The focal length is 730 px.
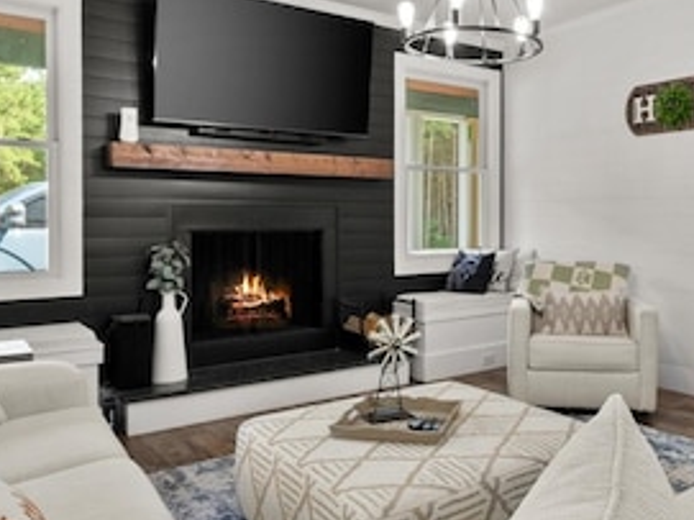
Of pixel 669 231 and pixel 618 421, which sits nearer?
pixel 618 421

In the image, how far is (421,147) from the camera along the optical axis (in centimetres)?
558

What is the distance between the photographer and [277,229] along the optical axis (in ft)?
16.5

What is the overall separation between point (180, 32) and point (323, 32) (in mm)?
927

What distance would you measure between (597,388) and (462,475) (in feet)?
6.52

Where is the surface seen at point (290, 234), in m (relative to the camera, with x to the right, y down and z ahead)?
(-0.35, -0.18, 5.16)

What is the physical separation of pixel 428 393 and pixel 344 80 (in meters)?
2.70

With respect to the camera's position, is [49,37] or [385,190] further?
[385,190]

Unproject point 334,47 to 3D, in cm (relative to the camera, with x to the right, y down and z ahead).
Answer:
(-5, -142, 491)

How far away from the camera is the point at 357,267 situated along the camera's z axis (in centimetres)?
528

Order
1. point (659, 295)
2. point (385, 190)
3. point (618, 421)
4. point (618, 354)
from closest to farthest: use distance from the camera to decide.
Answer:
point (618, 421) < point (618, 354) < point (659, 295) < point (385, 190)

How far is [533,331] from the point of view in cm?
417

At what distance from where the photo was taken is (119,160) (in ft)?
14.3

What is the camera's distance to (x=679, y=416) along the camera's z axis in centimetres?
390

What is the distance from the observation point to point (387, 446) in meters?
2.40

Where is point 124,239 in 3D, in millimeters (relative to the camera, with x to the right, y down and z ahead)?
(-1240, -128, 4535)

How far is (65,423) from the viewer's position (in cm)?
254

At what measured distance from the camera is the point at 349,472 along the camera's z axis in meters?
2.22

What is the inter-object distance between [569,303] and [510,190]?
1820 mm

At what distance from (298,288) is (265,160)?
95 centimetres

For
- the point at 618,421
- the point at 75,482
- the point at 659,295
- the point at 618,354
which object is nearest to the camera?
the point at 618,421

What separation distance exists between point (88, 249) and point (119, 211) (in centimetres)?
27

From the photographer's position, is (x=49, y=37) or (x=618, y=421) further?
(x=49, y=37)
